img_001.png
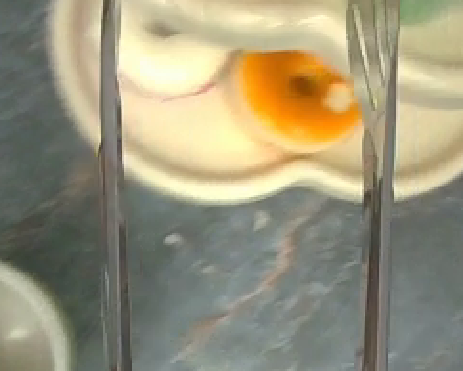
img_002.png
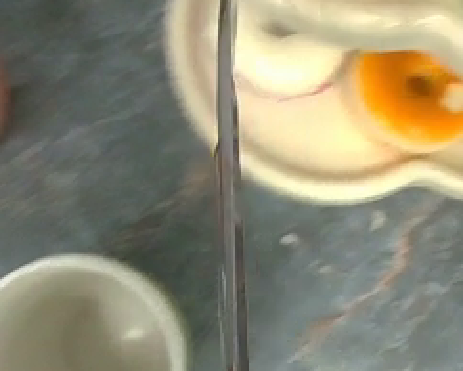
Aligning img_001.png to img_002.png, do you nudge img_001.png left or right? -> right
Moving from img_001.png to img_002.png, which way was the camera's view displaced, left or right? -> left
